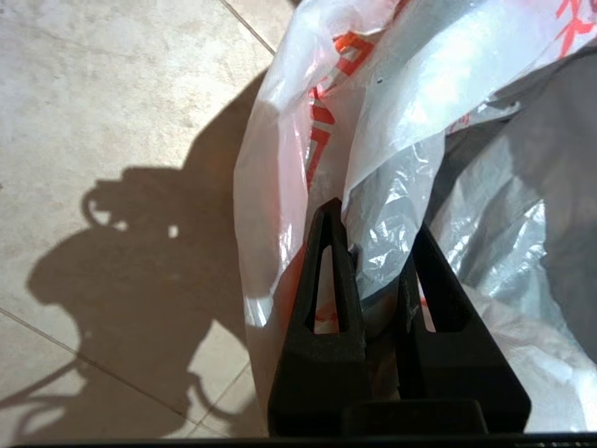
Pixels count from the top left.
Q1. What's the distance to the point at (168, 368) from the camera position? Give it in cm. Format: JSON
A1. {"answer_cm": 37.5}

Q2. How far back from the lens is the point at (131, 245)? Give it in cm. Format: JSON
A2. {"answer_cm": 35.9}

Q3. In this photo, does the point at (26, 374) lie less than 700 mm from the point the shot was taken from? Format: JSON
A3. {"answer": true}

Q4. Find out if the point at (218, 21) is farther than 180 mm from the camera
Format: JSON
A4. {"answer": true}

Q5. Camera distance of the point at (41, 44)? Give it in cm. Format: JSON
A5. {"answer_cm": 32.5}

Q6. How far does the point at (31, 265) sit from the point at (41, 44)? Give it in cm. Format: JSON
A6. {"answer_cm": 17.2}

